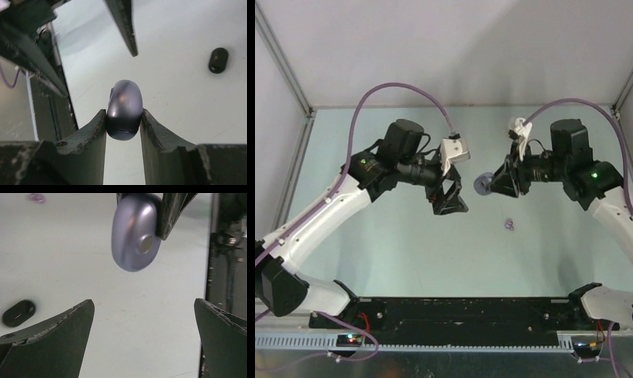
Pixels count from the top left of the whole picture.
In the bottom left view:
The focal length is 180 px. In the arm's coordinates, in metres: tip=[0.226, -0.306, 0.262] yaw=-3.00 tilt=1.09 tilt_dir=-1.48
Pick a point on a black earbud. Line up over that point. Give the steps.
Black earbud: at (18, 313)
Going straight down, the gripper lands at: (134, 313)
Offset right in the image: about -0.230 m
Offset up in the image: about 0.000 m
Image right, in the arm's axes = (cos(yaw), sin(yaw)) = (cos(-3.00), sin(-3.00)) = (-0.990, -0.141)
Image up, in the arm's axes = (-sin(yaw), cos(yaw)) = (0.141, -0.990)
Move = offset right * image right + offset up * image up = -0.230 * (-0.990, -0.141) + 0.000 * (0.141, -0.990) = (0.228, 0.032) m
Goal = tip + move = (0.226, -0.306) + (0.228, 0.032) = (0.454, -0.274) m
Length of the move = sqrt(0.228^2 + 0.032^2) = 0.230 m
Lined up already (within 0.02 m)? 0.230 >= 0.02, so no
